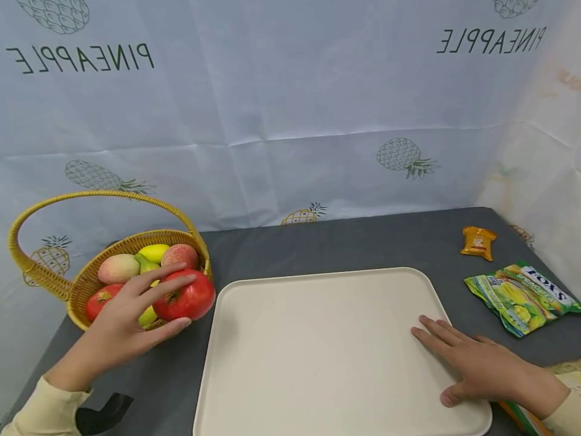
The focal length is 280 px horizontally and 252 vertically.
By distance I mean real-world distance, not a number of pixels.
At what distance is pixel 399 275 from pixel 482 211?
1.176ft

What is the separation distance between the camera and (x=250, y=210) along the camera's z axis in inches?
26.27

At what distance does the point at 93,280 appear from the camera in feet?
1.902

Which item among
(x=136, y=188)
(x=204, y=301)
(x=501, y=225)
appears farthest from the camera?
(x=501, y=225)

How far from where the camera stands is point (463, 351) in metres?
0.385

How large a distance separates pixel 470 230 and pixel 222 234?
616 mm

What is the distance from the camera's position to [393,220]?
0.726 metres

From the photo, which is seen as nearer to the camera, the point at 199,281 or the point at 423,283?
the point at 199,281

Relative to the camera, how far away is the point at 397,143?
0.569 meters

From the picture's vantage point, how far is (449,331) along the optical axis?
1.490ft

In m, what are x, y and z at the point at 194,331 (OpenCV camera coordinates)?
(-0.170, 0.224, 0.506)

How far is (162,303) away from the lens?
1.276 feet

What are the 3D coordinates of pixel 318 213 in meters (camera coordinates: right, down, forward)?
(0.072, -0.013, 0.713)

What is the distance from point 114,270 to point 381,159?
604mm

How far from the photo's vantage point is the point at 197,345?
0.490m

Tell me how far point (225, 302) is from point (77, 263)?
0.426 metres

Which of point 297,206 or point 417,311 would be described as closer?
point 417,311

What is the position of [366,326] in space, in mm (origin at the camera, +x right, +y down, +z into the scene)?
(139, 219, 500)

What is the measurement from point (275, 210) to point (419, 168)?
356 mm

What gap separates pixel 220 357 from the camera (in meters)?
0.488

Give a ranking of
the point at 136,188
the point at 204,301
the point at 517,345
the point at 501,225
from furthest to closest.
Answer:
1. the point at 501,225
2. the point at 136,188
3. the point at 517,345
4. the point at 204,301

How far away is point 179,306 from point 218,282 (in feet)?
0.751

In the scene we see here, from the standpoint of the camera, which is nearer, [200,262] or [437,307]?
[437,307]
